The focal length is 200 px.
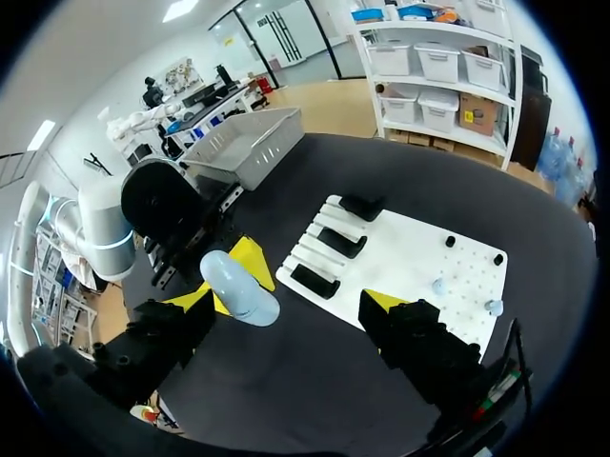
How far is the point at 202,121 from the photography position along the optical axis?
1441 mm

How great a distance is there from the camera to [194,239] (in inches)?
6.74

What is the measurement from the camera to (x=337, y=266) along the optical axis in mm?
248

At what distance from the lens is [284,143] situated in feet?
1.460

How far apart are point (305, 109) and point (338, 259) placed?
8.976 ft

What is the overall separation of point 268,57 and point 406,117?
3515 millimetres

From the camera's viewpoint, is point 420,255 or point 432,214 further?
point 432,214

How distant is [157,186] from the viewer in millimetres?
147

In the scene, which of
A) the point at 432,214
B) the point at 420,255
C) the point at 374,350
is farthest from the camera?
the point at 432,214

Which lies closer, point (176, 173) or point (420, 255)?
point (176, 173)

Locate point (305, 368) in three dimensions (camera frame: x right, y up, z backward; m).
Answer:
(0.014, -0.171, -0.189)

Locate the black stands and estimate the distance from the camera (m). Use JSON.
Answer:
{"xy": [330, 242], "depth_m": 0.249}

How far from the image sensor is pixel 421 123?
1.206 metres

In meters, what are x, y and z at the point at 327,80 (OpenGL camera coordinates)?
(0.639, 2.657, -3.055)

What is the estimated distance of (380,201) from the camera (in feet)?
0.768

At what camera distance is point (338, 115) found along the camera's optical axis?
6.716 feet

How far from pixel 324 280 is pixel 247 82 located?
454.1cm

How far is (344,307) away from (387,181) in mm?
211
